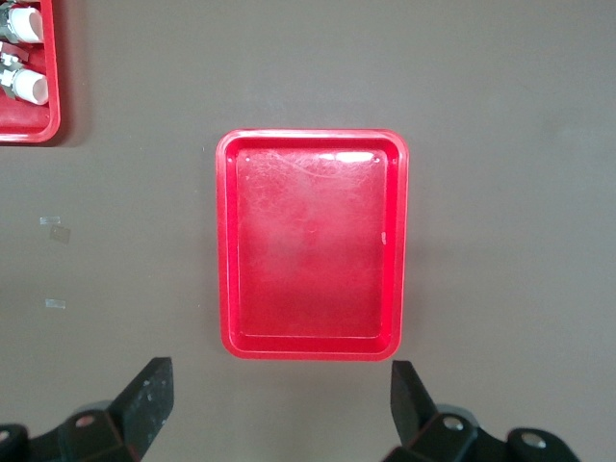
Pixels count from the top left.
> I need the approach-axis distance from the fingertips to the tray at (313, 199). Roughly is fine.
about 16 in
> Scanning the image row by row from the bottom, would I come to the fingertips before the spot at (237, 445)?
no
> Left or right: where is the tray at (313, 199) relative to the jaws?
right
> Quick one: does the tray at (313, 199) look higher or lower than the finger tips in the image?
higher
